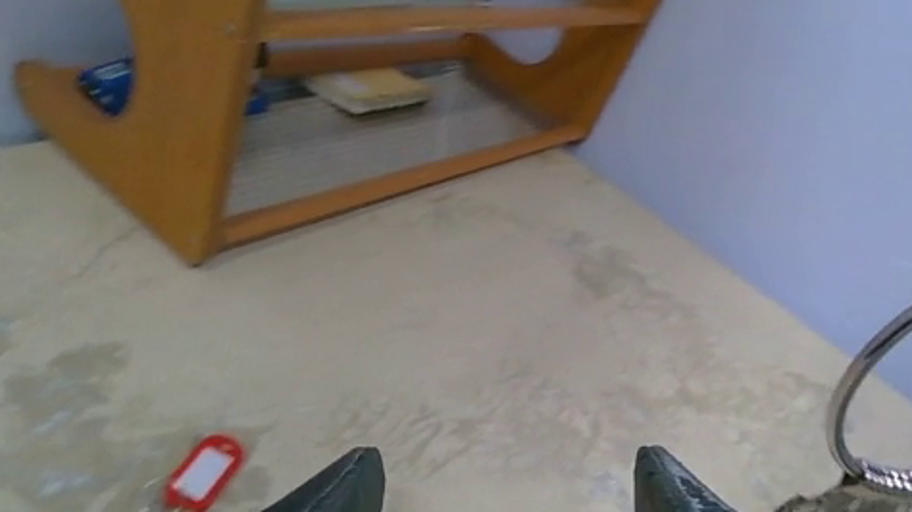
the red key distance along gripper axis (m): 0.113
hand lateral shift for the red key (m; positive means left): +0.156
